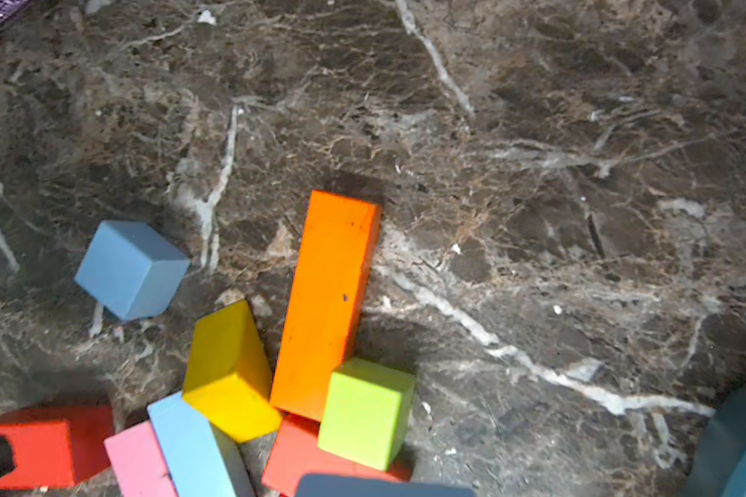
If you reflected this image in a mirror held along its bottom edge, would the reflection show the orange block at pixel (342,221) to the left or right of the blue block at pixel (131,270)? right
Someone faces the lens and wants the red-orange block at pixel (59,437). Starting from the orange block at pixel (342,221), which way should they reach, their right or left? right
